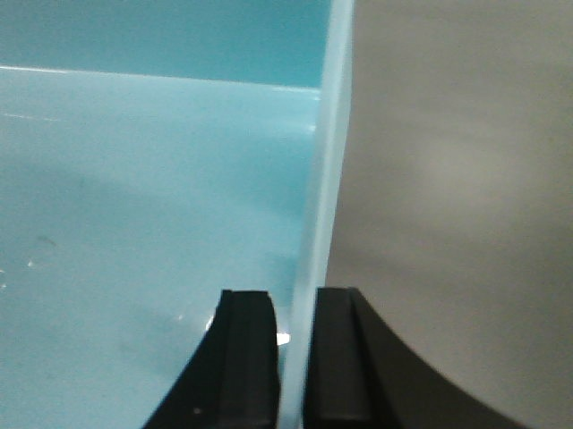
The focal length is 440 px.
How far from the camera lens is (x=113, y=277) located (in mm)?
209

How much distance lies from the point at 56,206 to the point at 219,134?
0.084 metres

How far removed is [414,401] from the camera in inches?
2.71

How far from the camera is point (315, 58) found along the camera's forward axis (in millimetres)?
199

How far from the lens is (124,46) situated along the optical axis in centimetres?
20.5

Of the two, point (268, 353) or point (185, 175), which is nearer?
point (268, 353)

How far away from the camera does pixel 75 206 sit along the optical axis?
21.0 centimetres

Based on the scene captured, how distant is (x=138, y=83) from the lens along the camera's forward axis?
0.713 ft

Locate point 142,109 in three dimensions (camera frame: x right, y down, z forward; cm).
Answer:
(-6.9, -4.4, 21.4)

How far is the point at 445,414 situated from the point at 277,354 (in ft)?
0.117

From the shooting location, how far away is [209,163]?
0.696ft

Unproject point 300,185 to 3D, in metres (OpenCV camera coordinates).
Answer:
(0.007, -0.007, 0.220)

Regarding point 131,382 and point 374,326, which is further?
point 131,382

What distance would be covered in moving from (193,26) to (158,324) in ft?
0.447

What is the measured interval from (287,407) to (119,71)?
0.604ft

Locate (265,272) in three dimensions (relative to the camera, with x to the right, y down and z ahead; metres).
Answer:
(-0.010, 0.035, 0.215)

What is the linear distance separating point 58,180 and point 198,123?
7.2 cm

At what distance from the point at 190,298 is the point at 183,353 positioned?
1.07 inches

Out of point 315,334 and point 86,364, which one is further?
point 86,364

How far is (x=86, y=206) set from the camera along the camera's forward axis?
21.0 cm

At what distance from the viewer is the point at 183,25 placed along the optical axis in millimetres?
192
